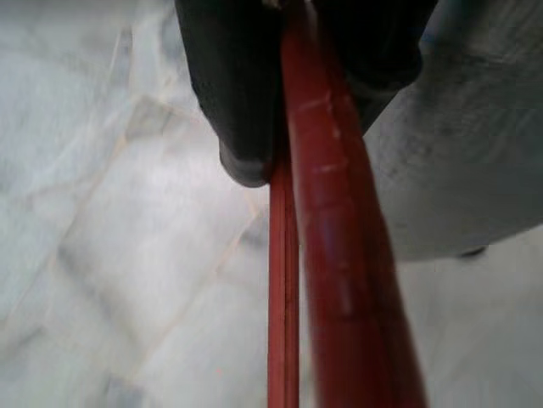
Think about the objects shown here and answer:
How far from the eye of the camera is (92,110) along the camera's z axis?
64.9 centimetres

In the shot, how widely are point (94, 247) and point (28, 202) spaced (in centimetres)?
15.4

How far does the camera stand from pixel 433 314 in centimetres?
54.3

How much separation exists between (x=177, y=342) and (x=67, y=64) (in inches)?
23.24

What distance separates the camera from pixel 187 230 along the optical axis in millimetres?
597

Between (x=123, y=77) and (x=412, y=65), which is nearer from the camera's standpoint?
(x=412, y=65)

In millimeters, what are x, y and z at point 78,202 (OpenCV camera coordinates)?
(-353, -10, 615)

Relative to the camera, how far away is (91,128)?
2.101 feet

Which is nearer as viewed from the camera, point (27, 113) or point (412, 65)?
point (412, 65)

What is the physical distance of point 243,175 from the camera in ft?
0.269

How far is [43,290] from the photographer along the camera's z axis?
1.922ft

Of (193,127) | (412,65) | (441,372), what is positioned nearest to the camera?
(412,65)

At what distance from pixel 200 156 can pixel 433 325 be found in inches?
19.20

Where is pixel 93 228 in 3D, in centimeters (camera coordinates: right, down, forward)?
(-31.9, 3.6, 60.5)

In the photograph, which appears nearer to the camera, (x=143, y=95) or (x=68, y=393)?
(x=68, y=393)

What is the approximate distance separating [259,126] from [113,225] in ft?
1.996

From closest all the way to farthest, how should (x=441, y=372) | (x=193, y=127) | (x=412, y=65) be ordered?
1. (x=412, y=65)
2. (x=441, y=372)
3. (x=193, y=127)

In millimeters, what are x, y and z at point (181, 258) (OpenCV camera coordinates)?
(-157, 88, 588)

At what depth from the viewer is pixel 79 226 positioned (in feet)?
1.991

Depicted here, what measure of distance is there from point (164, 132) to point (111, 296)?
1.004ft

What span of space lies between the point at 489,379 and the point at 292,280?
59.3 cm

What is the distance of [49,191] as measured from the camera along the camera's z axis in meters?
0.618

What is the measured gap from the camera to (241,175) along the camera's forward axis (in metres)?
0.082
